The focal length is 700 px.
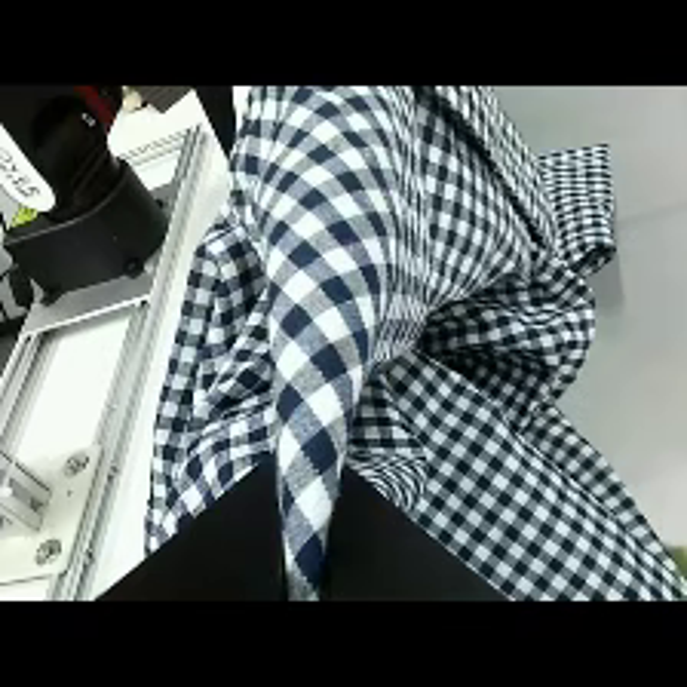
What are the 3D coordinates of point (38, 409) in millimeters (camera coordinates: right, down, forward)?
(-242, 26, 655)

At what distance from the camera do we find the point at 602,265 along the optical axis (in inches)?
18.48

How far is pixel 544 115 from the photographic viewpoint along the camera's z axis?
61.5 cm

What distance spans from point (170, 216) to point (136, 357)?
8.40 inches

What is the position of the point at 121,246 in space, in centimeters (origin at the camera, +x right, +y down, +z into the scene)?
(-17.7, -13.4, 70.1)

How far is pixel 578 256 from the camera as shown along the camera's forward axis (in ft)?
1.461

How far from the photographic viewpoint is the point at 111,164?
0.702 meters

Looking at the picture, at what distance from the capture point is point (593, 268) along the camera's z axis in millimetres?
463

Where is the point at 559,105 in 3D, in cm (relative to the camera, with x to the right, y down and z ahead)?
(22.8, -24.0, 61.5)

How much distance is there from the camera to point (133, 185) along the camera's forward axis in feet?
2.325

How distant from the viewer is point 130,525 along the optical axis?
0.513 m

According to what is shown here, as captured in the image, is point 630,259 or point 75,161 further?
point 75,161

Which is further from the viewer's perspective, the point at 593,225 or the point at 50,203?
the point at 50,203

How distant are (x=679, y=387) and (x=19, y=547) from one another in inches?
18.41

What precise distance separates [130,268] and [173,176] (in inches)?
7.24

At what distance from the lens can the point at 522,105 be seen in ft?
2.092

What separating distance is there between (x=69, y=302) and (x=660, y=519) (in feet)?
1.921

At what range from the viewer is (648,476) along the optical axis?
0.372 meters

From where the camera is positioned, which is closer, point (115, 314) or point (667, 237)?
point (667, 237)

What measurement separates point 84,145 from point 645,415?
0.540 meters

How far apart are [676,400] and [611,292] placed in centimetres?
9.5
